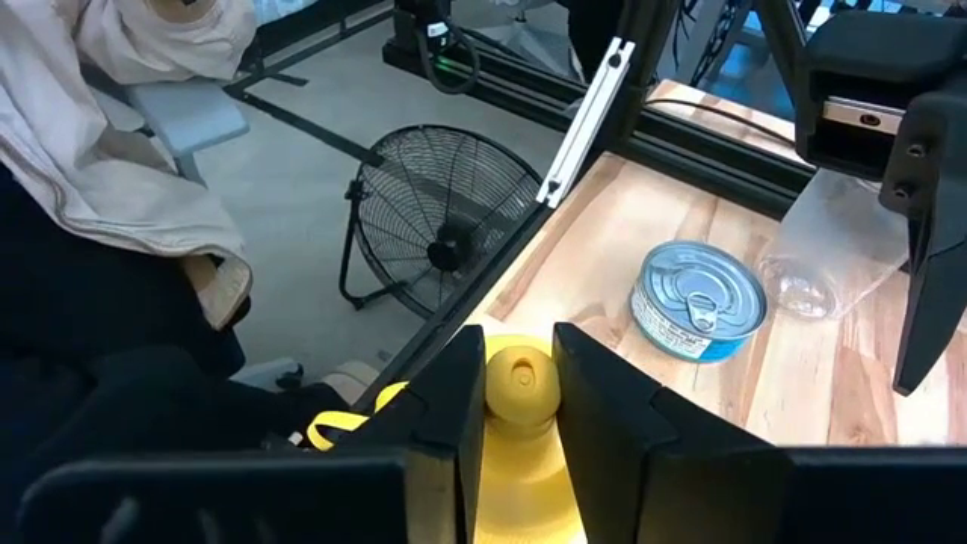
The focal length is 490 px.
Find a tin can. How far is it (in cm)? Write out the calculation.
Position in the image: (700, 307)
Edge pixels: (641, 275), (754, 331)
Size in pixels = √((754 − 641)² + (331 − 275)²) = 126 px
True size ≈ 7.9 cm
Distance = focal length × true size ÷ size in pixels = 490 × 7.9 ÷ 126 = 30.7 cm
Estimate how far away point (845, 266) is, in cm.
32.5
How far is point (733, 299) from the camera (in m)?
0.329
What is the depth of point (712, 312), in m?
0.321
